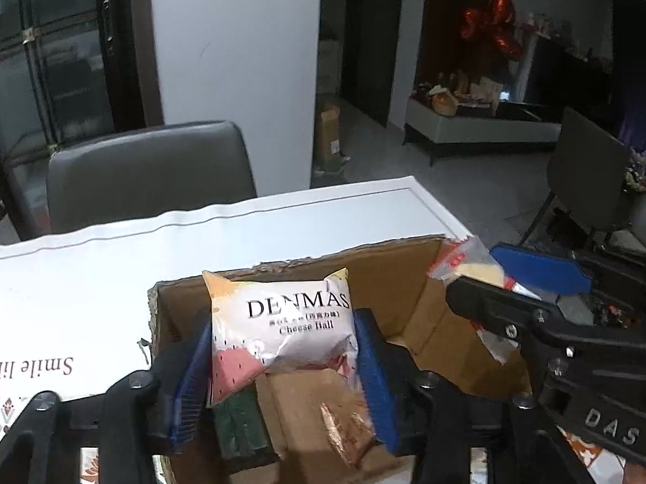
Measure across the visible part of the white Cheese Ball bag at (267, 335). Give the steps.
True size ≈ 4.6 cm
Endpoints: (211, 338), (355, 332)
Apparent size = √((355 - 211)² + (338 - 332)²) = 144 px
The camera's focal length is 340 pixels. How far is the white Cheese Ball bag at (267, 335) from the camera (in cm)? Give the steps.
Depth = focal length × true size / apparent size = 340 × 4.6 / 144 = 10.9 cm
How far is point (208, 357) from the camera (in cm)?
9.8
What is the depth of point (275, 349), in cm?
10.1
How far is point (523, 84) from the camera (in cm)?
225.0
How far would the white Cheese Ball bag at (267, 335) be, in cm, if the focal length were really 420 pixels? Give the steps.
Depth = focal length × true size / apparent size = 420 × 4.6 / 144 = 13.4 cm
